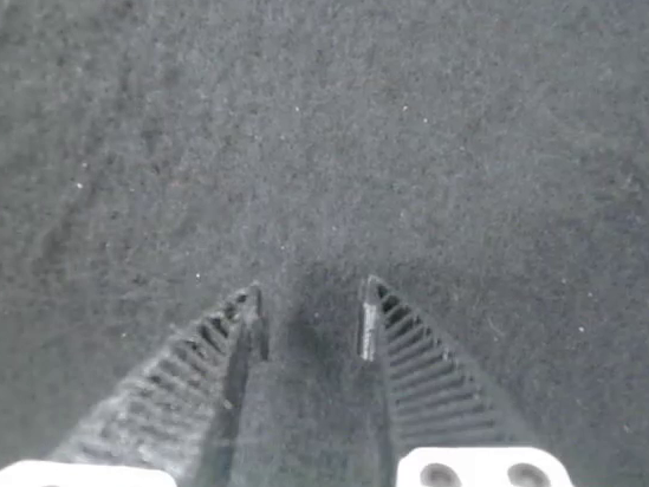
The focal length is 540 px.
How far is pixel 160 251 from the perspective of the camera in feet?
0.444

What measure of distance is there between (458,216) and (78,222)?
0.095 m

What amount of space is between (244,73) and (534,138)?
73 millimetres

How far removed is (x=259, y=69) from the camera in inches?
5.30

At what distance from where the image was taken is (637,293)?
0.129 meters

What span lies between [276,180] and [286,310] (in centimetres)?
3.3

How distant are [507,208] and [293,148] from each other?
54mm

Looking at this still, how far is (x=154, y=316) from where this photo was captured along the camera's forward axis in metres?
0.135

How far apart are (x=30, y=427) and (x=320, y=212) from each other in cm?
9.2

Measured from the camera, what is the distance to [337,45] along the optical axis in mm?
134

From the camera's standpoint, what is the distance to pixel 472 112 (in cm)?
13.1

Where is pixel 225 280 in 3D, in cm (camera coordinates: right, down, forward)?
(-2.5, 0.9, 13.4)

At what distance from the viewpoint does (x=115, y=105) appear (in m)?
0.136

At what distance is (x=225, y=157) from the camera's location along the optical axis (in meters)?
0.135

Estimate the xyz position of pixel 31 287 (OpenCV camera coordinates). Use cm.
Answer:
(-7.5, 1.1, 13.7)

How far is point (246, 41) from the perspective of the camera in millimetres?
135

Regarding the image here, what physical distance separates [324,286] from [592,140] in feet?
0.241

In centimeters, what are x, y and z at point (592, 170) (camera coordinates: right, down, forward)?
(6.4, -1.7, 12.9)
